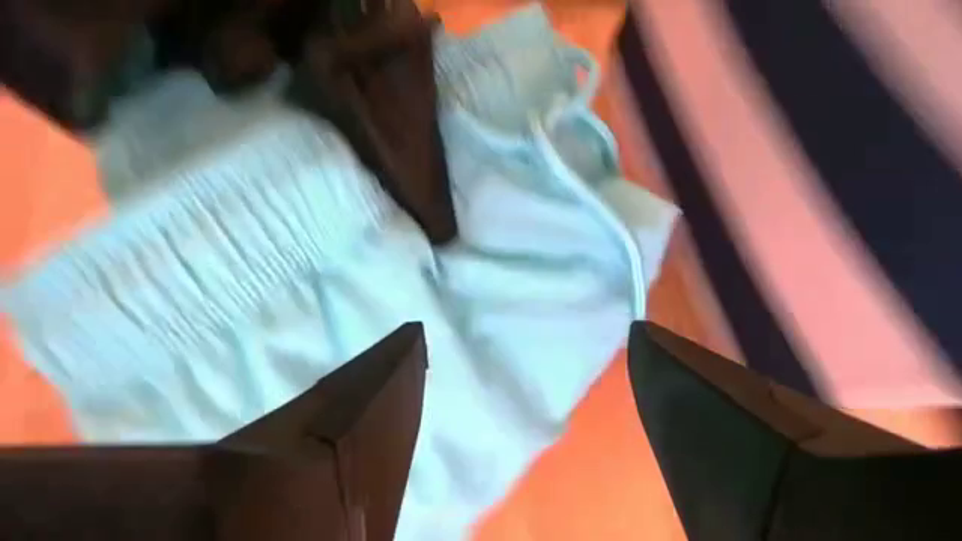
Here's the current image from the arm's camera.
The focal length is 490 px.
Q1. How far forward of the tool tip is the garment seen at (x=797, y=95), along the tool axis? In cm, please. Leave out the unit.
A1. 15.7

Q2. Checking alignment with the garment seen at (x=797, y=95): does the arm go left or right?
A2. right

